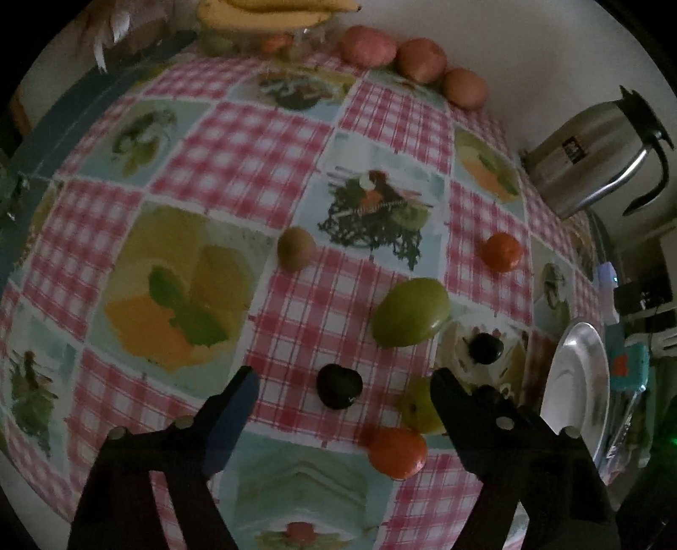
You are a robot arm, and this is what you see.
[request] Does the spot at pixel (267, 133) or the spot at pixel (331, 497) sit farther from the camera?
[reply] The spot at pixel (267, 133)
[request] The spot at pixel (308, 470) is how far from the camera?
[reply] 13.6 cm
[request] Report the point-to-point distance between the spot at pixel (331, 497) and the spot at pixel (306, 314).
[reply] 12.5 cm
